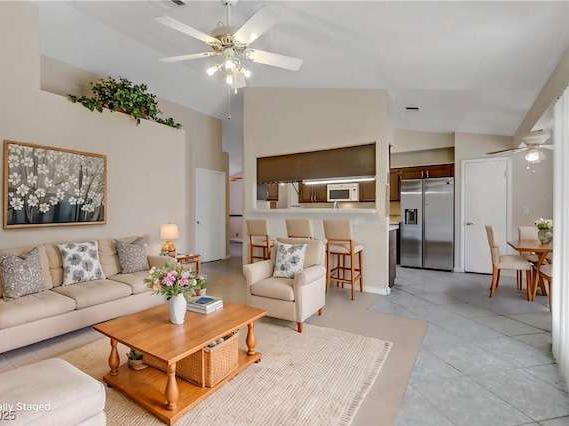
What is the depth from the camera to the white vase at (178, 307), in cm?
220.9
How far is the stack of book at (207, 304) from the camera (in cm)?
247.7
